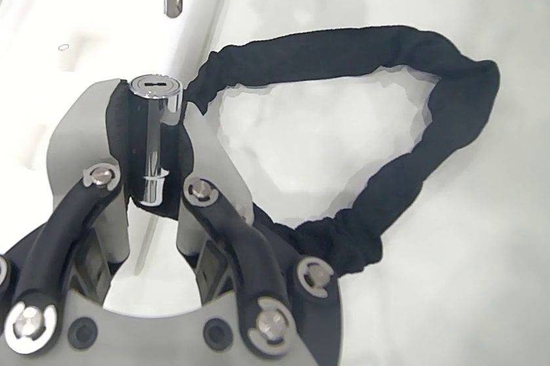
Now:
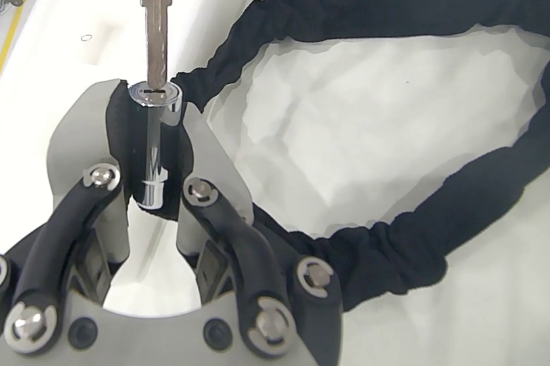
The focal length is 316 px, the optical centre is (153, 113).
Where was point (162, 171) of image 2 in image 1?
moved
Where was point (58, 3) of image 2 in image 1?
[27, 12]
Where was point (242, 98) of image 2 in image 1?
[213, 104]
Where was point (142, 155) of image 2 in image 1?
moved
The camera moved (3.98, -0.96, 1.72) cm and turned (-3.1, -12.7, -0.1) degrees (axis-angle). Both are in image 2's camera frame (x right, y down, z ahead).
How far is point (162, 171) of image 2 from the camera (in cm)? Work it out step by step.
Match in image 1: it moved, so can't triangulate
Estimated depth ~ 11.7 cm
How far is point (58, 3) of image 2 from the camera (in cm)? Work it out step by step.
Match in image 1: (27, 12)
Lens distortion: small
With the camera's turn undone = (27, 12) rotated by (3.1, 12.7, 0.1) degrees = (101, -1)
Shift in x = 101 - 58 = 43 px
Pixels from centre = 101 - 153 = -52 px
Depth = (focal length * move right - pixels from centre * move ahead) / shift = (316 * 3.98 - (-52) * 1.72) / 43 = (1257.68 - (-89.44)) / 43 = 1347.12 / 43 = 31.3 cm
